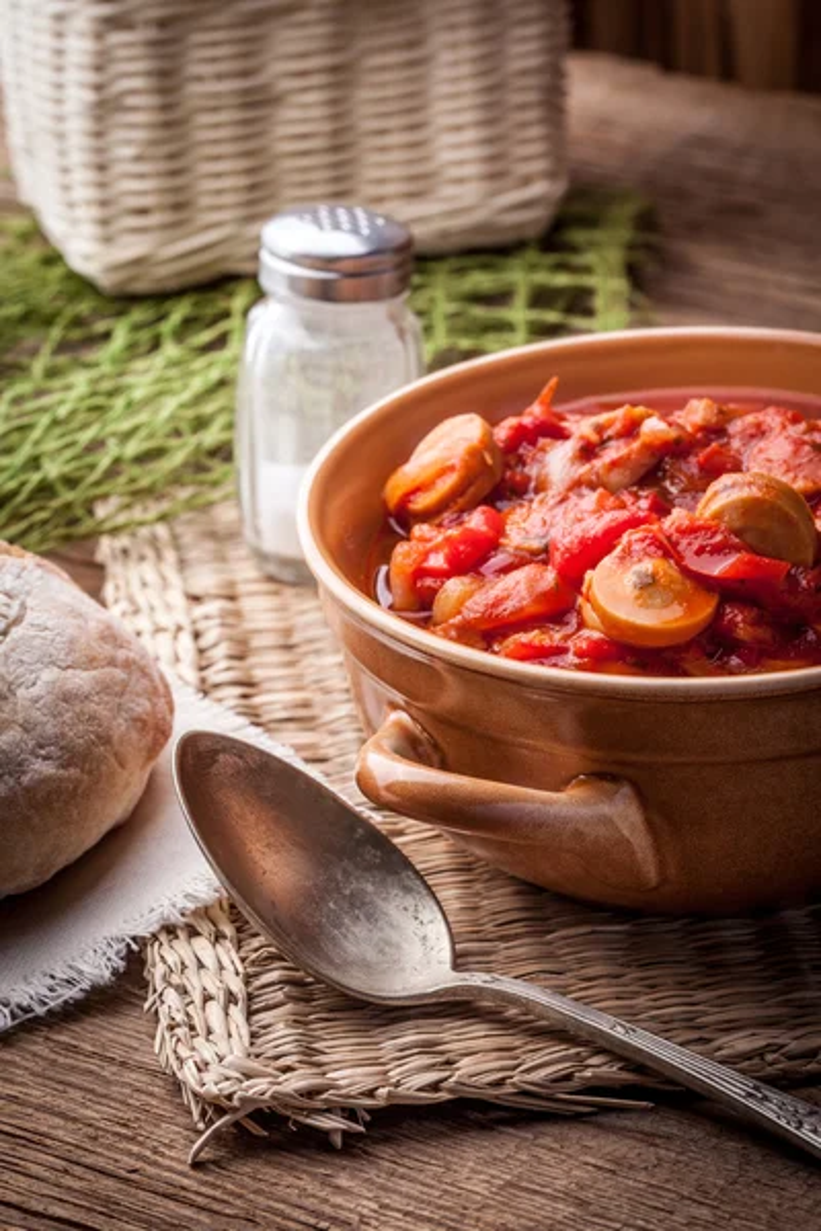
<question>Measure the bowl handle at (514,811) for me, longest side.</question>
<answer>Roughly 6.0 cm.</answer>
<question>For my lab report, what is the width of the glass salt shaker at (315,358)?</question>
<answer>Roughly 4.4 cm.</answer>
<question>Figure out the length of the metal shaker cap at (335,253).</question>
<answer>Roughly 3.8 cm.</answer>
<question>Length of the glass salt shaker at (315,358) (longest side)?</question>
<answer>Roughly 9.4 cm.</answer>
